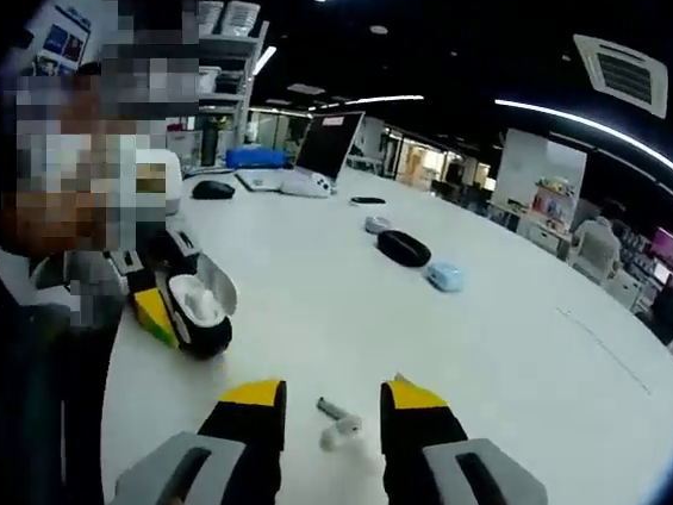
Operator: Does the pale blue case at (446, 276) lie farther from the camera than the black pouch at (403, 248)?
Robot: No
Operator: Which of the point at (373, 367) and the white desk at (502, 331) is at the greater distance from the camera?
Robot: white desk at (502, 331)
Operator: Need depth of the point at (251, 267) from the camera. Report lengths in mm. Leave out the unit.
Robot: 269
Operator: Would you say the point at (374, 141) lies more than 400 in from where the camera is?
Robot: No
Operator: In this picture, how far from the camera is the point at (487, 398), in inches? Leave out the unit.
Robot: 5.7
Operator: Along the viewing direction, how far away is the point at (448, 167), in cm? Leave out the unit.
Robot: 523.0
